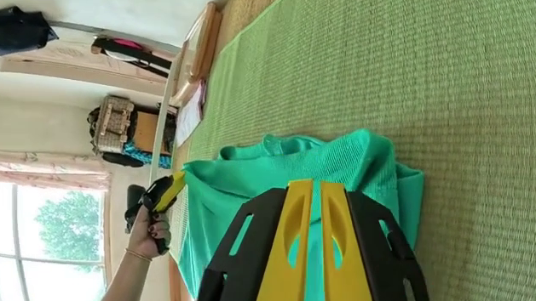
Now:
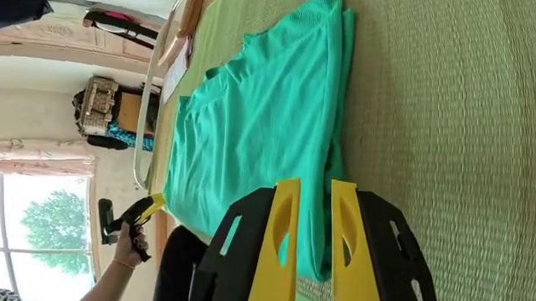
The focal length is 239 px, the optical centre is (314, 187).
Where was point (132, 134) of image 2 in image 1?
[148, 153]
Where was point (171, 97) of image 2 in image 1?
[185, 143]
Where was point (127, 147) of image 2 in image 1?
[143, 165]
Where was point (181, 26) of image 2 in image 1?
[193, 69]
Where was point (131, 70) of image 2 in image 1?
[147, 92]
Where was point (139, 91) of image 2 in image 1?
[155, 111]
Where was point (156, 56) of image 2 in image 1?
[170, 87]
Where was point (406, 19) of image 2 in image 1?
[497, 229]
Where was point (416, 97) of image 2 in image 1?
out of view
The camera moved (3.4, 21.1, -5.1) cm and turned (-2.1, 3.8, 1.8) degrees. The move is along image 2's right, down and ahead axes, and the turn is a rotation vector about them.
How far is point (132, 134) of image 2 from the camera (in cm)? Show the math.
Same point in image 1: (148, 153)
Lens distortion: too large to triangulate
Depth ≈ 225.0 cm
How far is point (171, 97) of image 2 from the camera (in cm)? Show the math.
Same point in image 1: (185, 143)
Lens distortion: too large to triangulate
Depth ≈ 92.9 cm
